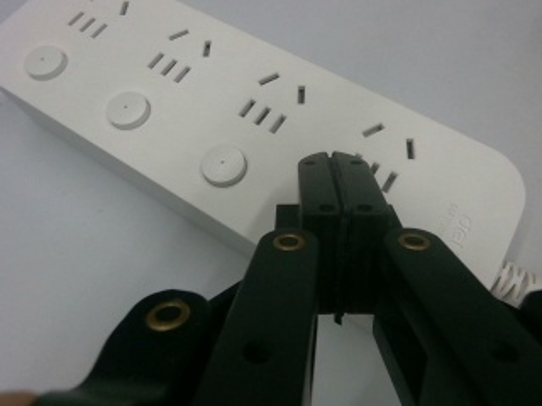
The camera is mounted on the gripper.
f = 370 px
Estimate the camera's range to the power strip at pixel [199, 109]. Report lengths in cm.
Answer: 12.9
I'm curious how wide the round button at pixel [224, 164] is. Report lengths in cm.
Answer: 1.4
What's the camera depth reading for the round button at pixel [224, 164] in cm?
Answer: 11.9
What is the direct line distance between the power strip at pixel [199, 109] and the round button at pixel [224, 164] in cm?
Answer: 2.5
